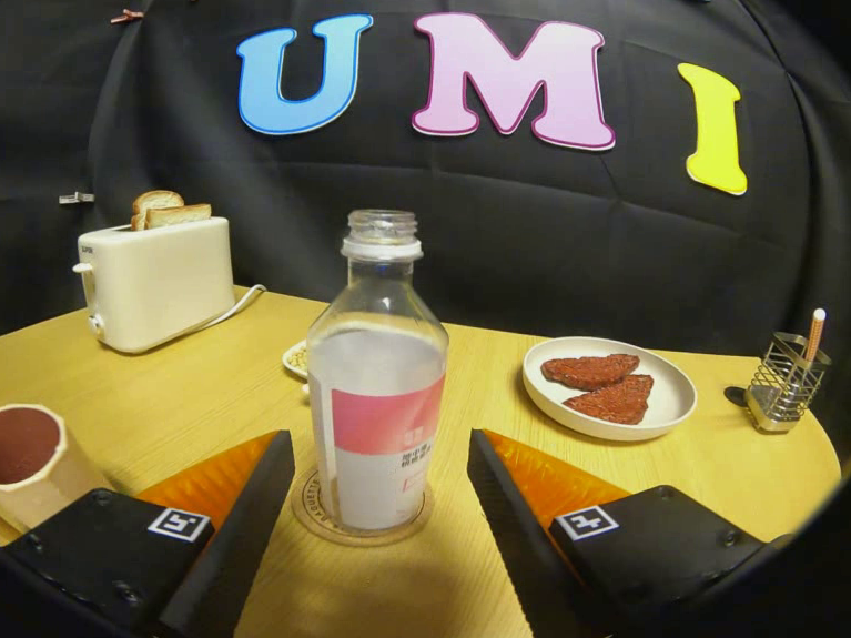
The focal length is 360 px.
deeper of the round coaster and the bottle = round coaster
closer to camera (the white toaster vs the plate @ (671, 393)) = plate
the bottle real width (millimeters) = 51
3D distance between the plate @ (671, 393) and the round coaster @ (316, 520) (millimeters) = 373
